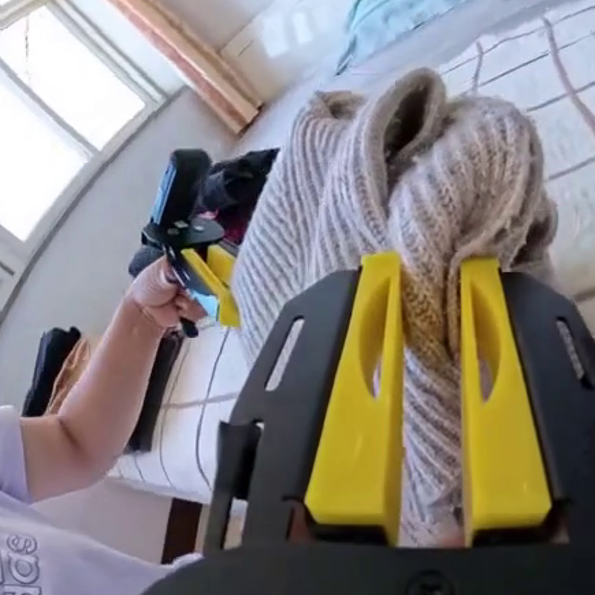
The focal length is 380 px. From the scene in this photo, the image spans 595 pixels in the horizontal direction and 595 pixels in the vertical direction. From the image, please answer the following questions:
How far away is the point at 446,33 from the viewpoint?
1.023 m

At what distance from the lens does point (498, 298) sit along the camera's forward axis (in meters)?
0.087

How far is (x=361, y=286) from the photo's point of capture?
10.3 cm

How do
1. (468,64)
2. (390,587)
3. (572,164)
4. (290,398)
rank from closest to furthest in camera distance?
(390,587)
(290,398)
(572,164)
(468,64)

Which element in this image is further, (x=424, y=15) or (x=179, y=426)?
(x=424, y=15)

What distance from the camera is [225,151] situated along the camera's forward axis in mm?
2278

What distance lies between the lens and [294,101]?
6.217 ft

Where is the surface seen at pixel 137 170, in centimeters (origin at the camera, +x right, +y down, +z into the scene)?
(-86.6, -63.6, 193.2)

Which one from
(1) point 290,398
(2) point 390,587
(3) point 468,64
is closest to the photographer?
(2) point 390,587

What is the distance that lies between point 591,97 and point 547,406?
0.562 m

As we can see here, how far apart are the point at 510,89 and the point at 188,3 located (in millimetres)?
2417

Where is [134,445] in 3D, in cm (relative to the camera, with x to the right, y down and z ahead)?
(-39.5, 32.4, 84.4)

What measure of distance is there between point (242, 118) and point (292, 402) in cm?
250.5

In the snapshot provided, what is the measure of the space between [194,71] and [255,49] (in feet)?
1.482

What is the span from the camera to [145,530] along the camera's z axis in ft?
4.947

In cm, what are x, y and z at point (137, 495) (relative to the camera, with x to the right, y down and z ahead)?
(-75.7, 82.3, 153.8)

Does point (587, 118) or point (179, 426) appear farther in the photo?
point (179, 426)

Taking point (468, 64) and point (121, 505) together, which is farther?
point (121, 505)

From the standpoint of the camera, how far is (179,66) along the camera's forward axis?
2.061 meters

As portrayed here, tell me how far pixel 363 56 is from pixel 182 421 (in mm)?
1674

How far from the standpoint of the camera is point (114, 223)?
70.40 inches

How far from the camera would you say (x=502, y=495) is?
5.3 cm

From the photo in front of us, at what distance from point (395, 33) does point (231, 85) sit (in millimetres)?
1145
